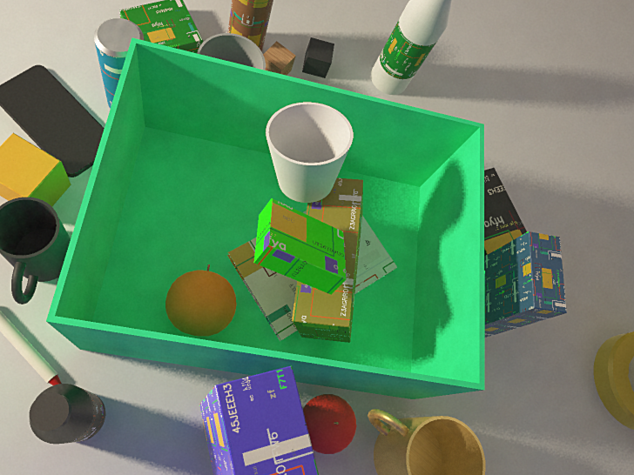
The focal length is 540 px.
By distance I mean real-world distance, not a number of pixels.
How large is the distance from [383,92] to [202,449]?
558 millimetres

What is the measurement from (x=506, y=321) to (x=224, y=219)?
362 millimetres

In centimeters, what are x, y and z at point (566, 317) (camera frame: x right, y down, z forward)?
(35.1, 11.3, 76.5)

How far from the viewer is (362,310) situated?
0.69 meters

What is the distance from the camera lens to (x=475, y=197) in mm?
601

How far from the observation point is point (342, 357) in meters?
0.67

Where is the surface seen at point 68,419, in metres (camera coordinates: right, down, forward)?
(-0.208, 0.153, 0.447)

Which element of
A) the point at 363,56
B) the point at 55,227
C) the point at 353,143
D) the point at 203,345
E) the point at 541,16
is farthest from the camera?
the point at 541,16

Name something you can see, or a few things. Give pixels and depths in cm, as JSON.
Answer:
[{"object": "block", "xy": [24, 171], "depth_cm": 58.5}, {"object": "mug", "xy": [432, 456], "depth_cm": 65.1}, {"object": "marker", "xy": [21, 344], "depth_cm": 57.4}, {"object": "bottle", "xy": [66, 414], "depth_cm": 43.9}]

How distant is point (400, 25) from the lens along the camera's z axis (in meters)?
0.72

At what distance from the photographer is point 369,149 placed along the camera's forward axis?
69.5 centimetres

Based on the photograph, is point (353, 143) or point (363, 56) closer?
point (353, 143)

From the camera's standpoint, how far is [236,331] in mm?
645

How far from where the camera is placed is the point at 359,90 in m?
0.81

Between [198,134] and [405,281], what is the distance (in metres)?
0.34

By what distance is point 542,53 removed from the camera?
92.9 cm

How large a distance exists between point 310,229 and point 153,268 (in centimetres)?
22.3
